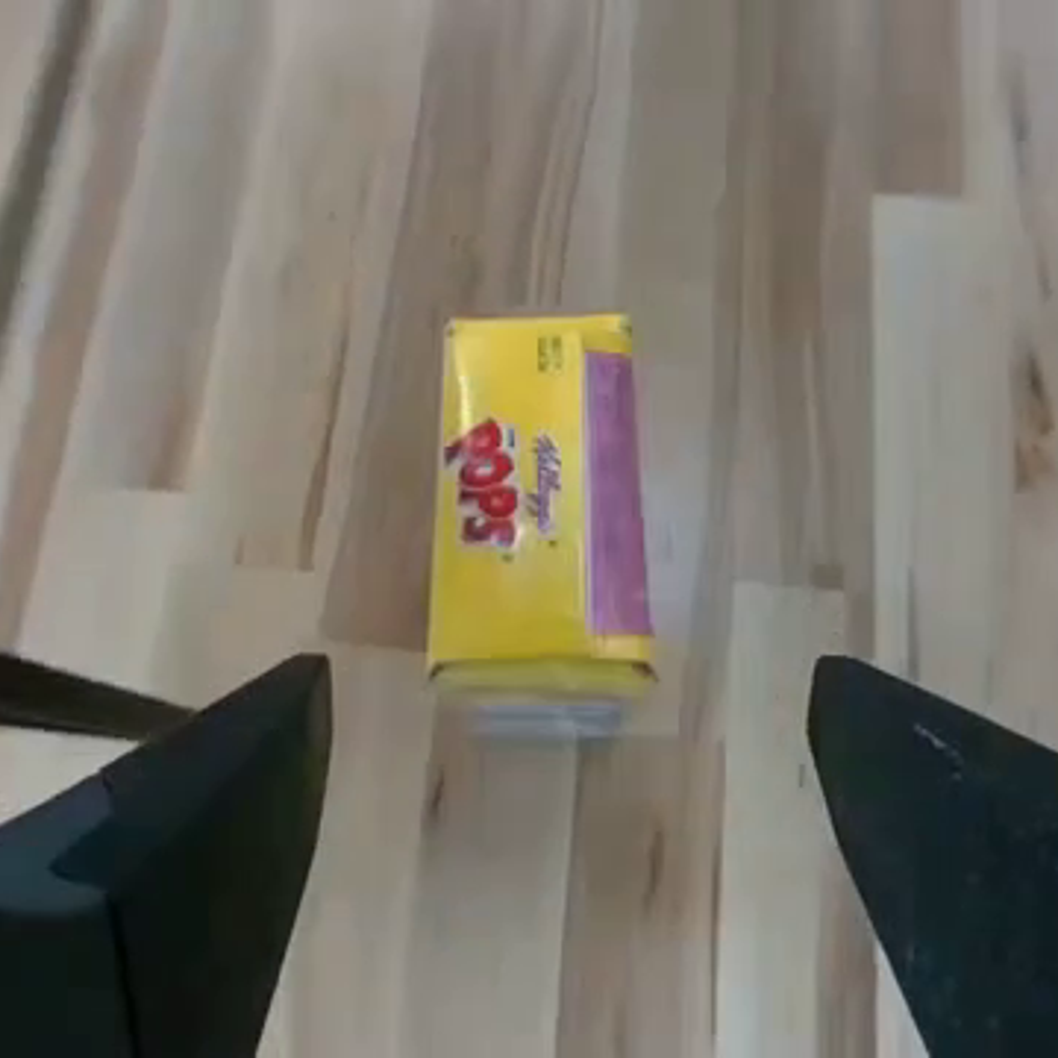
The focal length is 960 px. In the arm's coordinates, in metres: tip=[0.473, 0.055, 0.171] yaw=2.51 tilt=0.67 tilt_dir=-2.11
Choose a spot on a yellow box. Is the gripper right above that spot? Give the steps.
Yellow box: pixel (539, 642)
Going straight down, the gripper lands at: (576, 792)
Gap right in the picture ~ -0.008 m
Gap up in the picture ~ 0.019 m
Picture right, in the arm's axes = (cos(yaw), sin(yaw)) = (cos(2.51), sin(2.51)) = (-0.807, 0.590)
Picture up, in the arm's axes = (-sin(yaw), cos(yaw)) = (-0.590, -0.807)
Move = gap right * picture right + gap up * picture up = -0.008 * (-0.807, 0.590) + 0.019 * (-0.590, -0.807) = (-0.005, -0.020) m
Target = tip + move = (0.473, 0.055) + (-0.005, -0.020) = (0.468, 0.035) m
Distance to move = sqrt((-0.005)**2 + (-0.020)**2) = 0.021 m
Lined up (within 0.02 m)? 0.021 >= 0.02, so no
